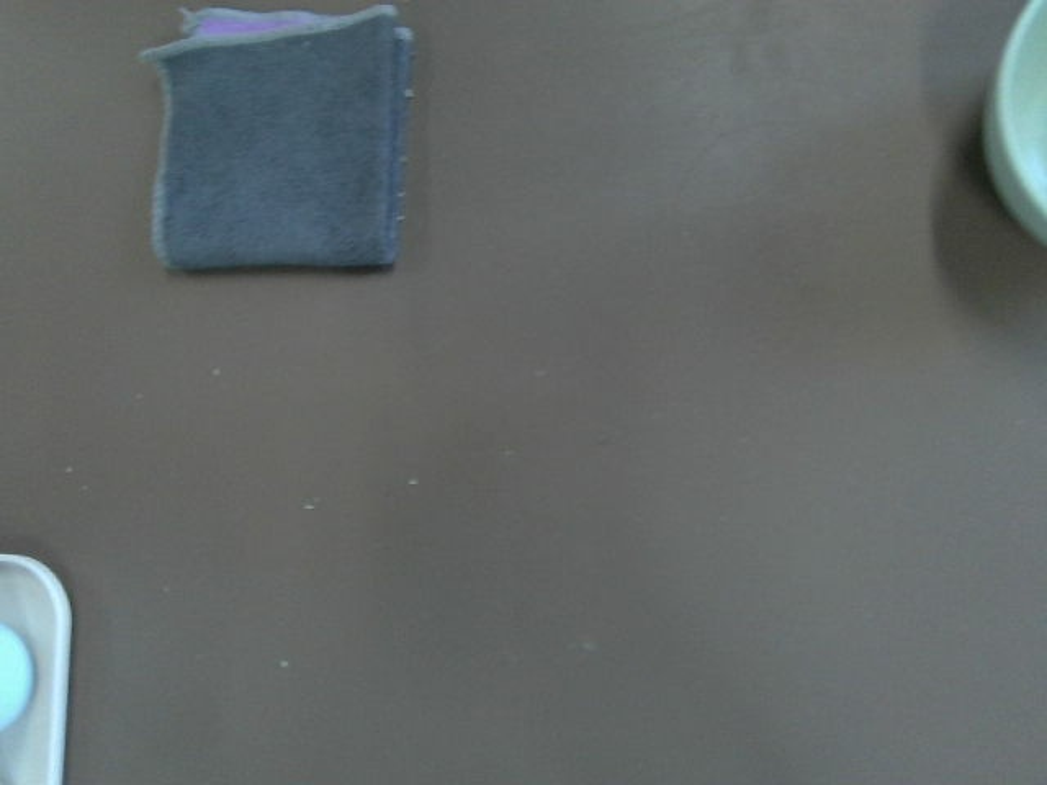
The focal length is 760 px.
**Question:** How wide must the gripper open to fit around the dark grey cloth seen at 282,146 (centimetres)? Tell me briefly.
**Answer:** The true width of the dark grey cloth seen at 282,146 is 12.6 cm.

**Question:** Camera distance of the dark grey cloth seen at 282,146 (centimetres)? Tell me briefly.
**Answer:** The camera is separated from the dark grey cloth seen at 282,146 by 37.5 cm.

